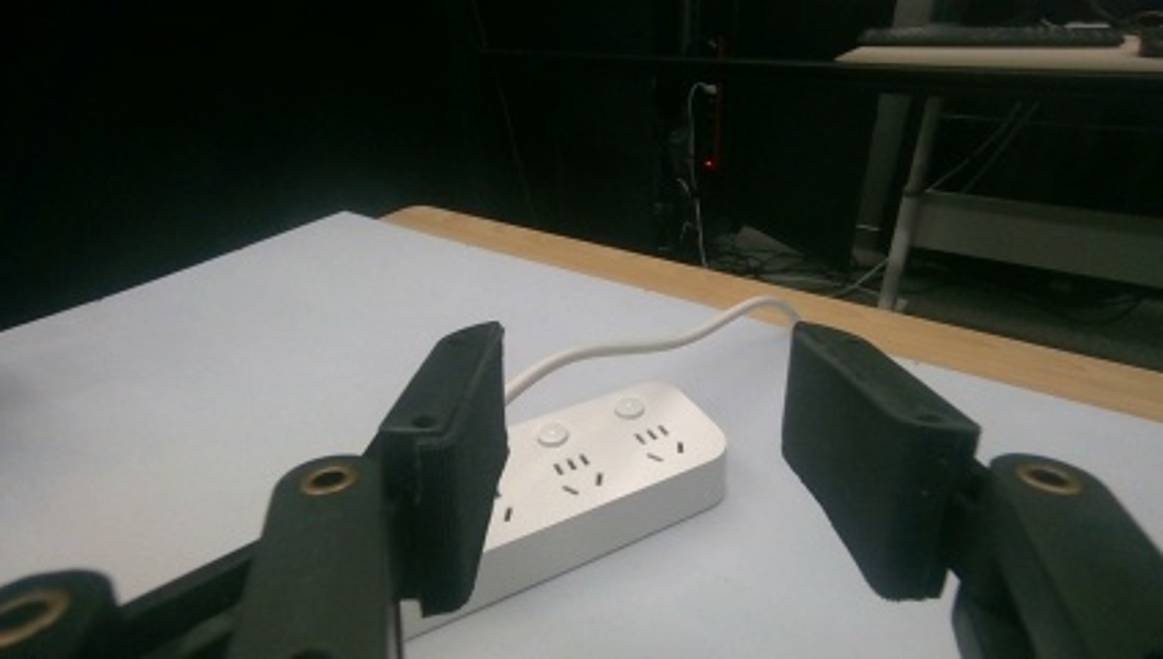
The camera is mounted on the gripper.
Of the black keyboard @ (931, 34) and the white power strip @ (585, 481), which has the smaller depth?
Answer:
The white power strip is closer.
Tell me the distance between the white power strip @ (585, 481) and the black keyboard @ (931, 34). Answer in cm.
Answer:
Roughly 140.8 cm.
